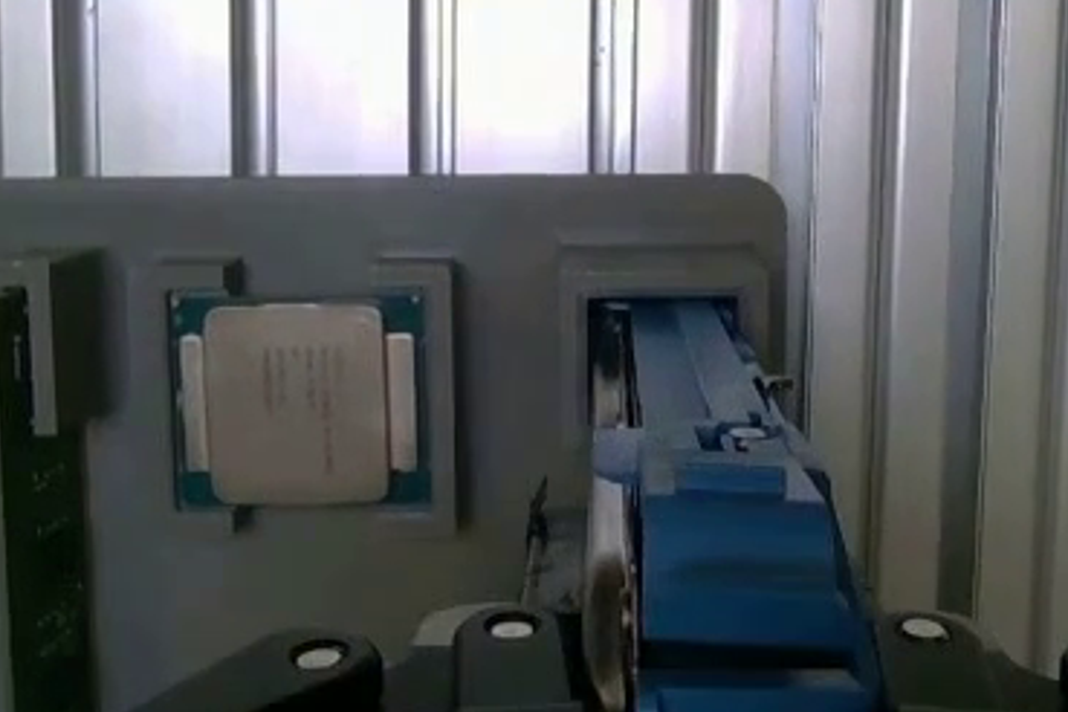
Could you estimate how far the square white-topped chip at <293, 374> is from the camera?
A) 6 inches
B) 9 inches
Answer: B)
